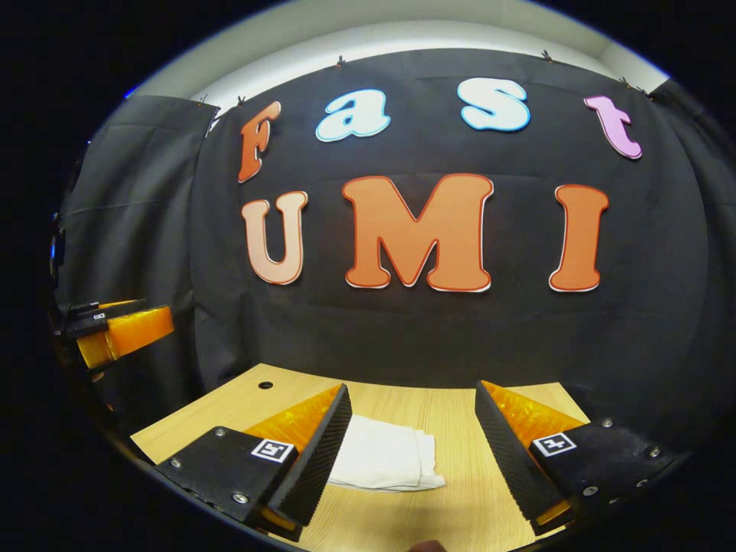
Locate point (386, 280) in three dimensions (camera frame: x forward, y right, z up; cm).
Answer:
(63.3, 4.8, -1.5)

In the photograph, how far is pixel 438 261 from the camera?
22.75 inches

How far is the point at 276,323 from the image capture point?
0.802 meters

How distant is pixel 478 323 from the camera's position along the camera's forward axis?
584 mm

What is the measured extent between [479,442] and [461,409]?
0.489 feet

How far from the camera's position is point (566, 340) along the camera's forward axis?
506 millimetres

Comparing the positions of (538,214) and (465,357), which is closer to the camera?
(538,214)

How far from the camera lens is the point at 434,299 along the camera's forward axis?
60.7 cm

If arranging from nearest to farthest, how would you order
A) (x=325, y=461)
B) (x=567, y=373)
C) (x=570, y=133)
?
(x=325, y=461) → (x=570, y=133) → (x=567, y=373)

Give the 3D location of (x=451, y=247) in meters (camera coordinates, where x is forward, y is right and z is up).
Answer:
(0.560, 0.197, 0.079)

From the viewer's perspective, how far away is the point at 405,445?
1.297 feet

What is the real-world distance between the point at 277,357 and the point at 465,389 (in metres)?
0.675

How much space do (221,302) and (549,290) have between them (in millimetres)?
1109

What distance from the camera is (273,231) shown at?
0.727 metres

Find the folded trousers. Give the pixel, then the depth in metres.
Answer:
(382, 463), 0.341 metres

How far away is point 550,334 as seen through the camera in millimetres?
523

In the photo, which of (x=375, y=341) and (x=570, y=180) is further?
(x=375, y=341)

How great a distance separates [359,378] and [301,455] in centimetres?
73.4
